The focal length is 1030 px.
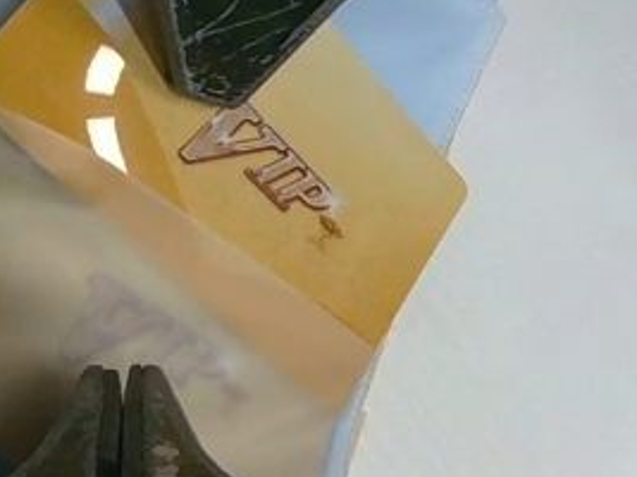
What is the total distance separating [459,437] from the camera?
206 millimetres

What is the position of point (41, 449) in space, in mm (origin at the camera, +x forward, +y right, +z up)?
(105, -29, -22)

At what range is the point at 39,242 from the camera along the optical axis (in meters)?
0.152

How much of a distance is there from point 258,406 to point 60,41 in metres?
0.066

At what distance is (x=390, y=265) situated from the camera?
0.618 feet

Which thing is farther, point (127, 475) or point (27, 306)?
point (27, 306)

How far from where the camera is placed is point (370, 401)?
0.639 feet

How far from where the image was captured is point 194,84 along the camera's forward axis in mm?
160

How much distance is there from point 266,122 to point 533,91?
89 millimetres

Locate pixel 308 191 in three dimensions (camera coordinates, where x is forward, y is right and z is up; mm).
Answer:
(180, -2, 8)

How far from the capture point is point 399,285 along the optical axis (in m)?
0.189

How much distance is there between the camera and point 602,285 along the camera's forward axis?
0.796 feet

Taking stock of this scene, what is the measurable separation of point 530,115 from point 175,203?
104 millimetres

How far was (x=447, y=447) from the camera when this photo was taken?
204 mm

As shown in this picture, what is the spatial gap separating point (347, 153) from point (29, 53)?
6.0 centimetres

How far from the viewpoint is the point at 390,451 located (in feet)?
0.641

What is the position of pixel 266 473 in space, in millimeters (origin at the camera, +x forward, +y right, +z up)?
(166, -9, -38)

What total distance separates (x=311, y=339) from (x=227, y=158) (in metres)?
0.034
